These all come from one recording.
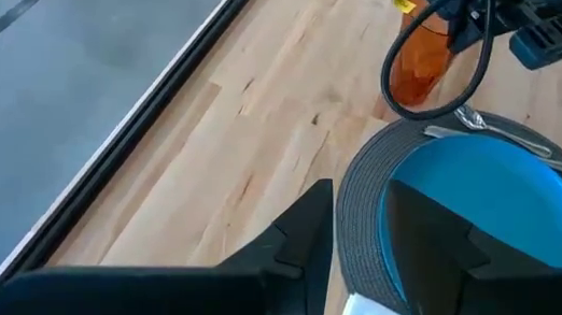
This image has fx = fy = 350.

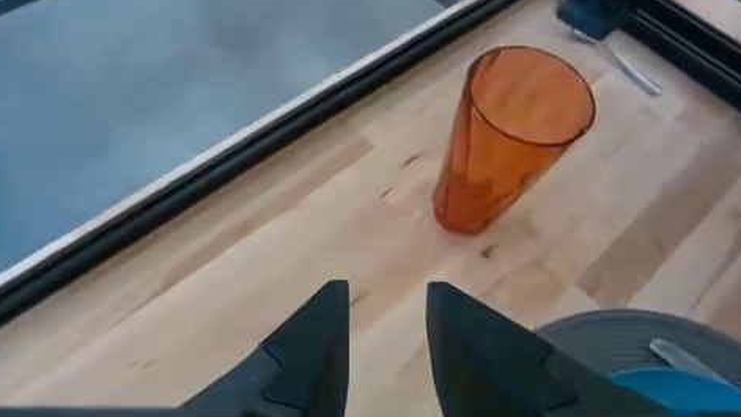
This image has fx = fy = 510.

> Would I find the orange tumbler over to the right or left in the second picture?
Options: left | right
right
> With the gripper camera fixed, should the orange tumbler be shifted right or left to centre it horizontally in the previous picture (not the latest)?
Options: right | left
left
